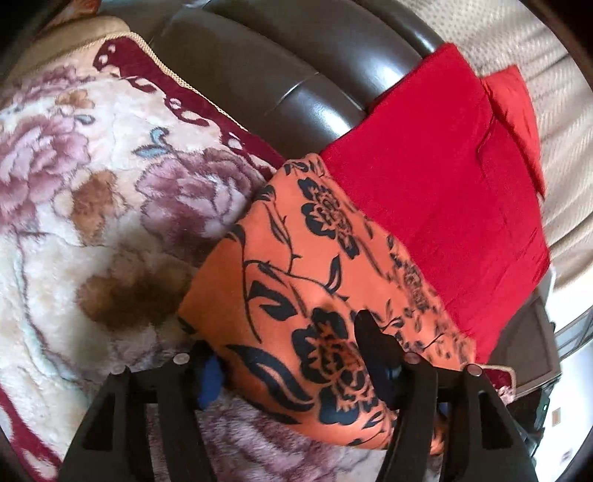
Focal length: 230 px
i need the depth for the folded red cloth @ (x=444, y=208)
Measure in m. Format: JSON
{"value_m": 0.419}
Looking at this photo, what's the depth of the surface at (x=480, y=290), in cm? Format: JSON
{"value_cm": 48.1}
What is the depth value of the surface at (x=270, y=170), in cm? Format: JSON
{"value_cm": 26.2}
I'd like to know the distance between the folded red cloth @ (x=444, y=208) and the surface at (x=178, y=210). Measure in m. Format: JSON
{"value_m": 0.499}
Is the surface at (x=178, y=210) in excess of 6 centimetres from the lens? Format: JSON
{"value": true}
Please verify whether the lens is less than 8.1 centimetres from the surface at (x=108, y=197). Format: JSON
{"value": false}
